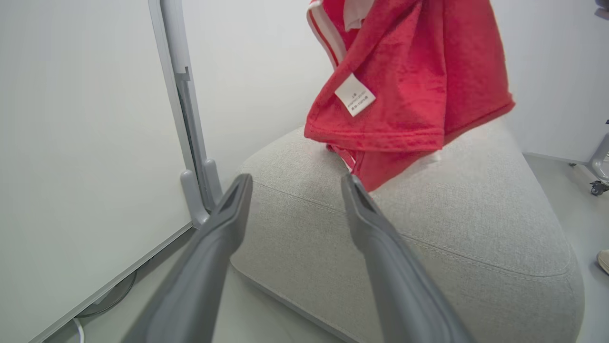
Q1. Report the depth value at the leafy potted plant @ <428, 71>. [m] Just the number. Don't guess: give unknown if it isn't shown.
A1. unknown

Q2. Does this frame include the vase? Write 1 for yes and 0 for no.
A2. 0

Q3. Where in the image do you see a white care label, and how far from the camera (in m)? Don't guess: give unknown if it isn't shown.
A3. <354, 95>, 0.202 metres

